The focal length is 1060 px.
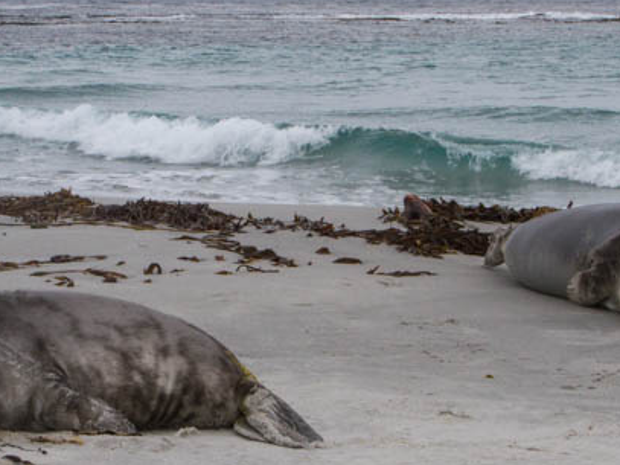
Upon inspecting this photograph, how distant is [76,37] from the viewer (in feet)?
154

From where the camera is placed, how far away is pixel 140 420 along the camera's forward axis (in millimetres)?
3888

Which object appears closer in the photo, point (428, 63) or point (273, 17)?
point (428, 63)

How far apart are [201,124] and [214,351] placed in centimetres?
1378

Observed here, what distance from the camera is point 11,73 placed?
27.9m

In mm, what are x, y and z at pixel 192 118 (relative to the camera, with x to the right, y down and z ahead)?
(-1978, -1924, 17887)

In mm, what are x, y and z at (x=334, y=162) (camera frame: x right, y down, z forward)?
(348, -1012, 15462)

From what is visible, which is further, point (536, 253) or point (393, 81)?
point (393, 81)

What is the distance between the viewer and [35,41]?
43.2 m

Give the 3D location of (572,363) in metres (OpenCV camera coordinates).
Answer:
(1.34, 0.67, 5.52)

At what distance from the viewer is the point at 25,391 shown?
3.57m

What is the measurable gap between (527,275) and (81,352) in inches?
171

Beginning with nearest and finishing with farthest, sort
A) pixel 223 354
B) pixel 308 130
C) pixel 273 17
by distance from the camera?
1. pixel 223 354
2. pixel 308 130
3. pixel 273 17

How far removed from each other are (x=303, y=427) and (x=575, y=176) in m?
11.0

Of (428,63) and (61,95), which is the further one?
(428,63)

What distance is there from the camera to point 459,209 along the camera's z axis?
10261mm

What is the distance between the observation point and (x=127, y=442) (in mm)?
3484

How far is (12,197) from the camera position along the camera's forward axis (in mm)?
10238

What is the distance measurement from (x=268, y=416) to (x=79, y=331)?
0.76 m

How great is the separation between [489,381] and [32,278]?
307cm

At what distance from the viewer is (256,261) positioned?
7.67 m

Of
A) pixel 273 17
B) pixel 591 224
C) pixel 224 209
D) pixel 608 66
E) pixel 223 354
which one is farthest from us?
pixel 273 17

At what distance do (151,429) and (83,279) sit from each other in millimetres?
2939
